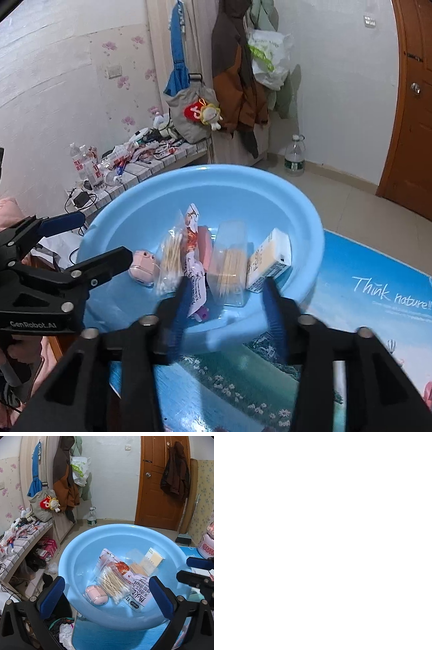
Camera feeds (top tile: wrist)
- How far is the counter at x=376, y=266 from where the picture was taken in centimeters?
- ~21.7 centimetres
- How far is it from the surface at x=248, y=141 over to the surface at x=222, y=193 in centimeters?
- ~110.9 centimetres
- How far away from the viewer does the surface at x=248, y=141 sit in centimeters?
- ~127.0 centimetres
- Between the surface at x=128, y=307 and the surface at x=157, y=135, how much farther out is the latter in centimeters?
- ~87.3 centimetres
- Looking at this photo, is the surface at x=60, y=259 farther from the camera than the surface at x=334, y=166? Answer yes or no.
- no
